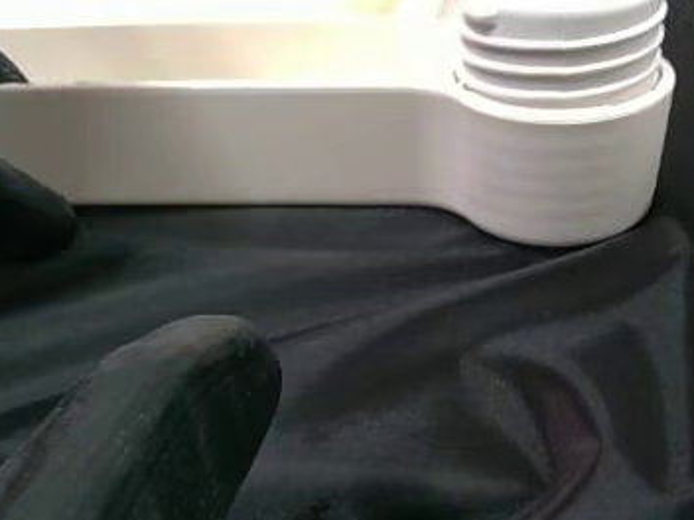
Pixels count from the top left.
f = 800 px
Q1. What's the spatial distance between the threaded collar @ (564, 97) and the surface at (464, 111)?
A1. 26 mm

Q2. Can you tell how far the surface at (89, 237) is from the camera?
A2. 244 mm

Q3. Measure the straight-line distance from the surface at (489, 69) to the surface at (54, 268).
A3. 134 mm

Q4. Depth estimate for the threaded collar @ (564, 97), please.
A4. 178 mm

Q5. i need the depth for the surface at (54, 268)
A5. 234 mm

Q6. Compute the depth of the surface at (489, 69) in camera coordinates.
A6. 179 mm

